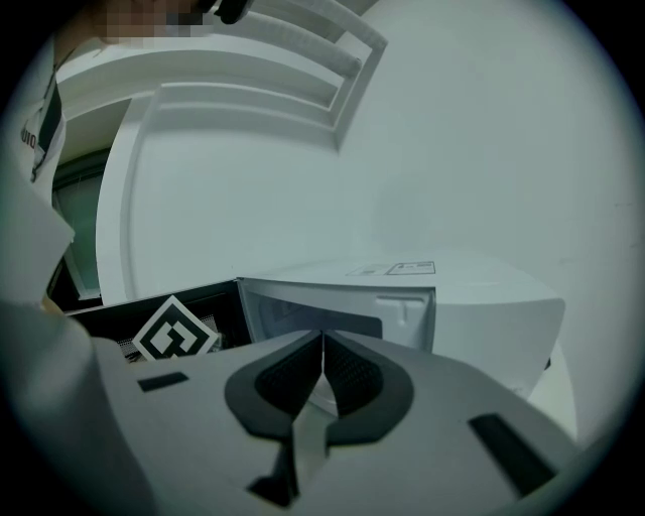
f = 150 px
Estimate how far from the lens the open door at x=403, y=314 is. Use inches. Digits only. 4.1
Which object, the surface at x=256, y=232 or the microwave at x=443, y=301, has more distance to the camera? surface at x=256, y=232
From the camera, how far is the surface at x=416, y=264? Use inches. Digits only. 6.4
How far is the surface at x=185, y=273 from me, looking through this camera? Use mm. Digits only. 383
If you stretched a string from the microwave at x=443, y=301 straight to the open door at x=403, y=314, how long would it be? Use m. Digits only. 0.045
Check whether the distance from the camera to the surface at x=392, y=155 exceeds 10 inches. Yep.
